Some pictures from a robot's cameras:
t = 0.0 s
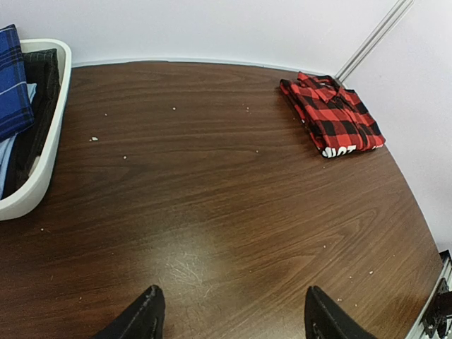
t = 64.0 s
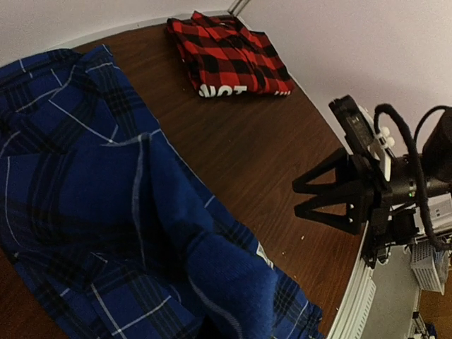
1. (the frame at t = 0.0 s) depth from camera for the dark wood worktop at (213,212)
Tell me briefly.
About 12.1 inches from the camera.
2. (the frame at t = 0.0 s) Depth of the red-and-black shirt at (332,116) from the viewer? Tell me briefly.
Roughly 19.1 inches.
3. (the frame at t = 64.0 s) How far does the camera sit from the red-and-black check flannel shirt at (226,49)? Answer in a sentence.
It's about 17.2 inches away.
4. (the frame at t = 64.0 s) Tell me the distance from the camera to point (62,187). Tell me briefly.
8.4 inches or so.
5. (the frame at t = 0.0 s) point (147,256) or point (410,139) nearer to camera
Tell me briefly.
point (147,256)
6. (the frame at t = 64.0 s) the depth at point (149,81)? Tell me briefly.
14.1 inches or so.
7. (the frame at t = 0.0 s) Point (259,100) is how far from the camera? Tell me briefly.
Roughly 18.3 inches.
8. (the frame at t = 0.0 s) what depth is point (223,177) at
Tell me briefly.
Maybe 13.5 inches.
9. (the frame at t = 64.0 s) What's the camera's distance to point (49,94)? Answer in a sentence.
The camera is 9.4 inches from point (49,94).
